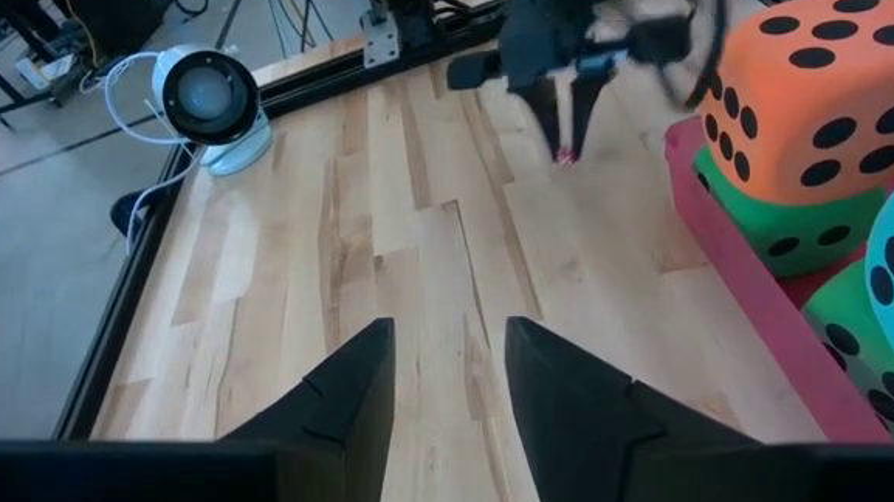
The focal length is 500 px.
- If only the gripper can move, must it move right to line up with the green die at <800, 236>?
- yes
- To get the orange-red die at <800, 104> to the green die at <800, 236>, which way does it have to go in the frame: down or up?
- down
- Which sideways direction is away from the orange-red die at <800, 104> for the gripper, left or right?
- left
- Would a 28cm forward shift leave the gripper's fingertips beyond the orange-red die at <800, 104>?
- yes
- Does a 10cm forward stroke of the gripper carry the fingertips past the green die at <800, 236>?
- no
